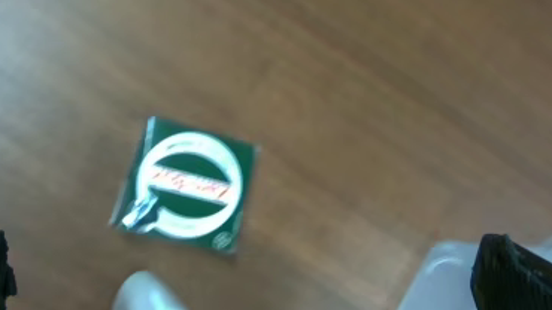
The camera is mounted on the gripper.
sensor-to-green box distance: 25.8 centimeters
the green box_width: 6.4 centimeters
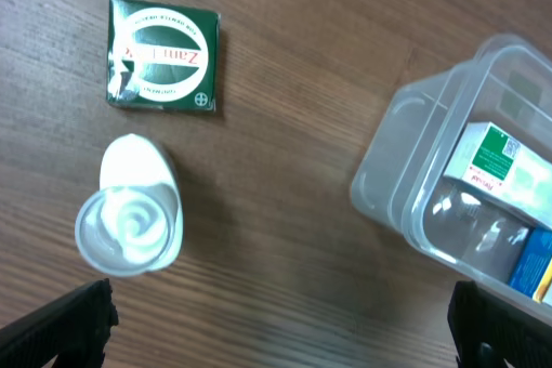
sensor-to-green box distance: 21.1 centimeters
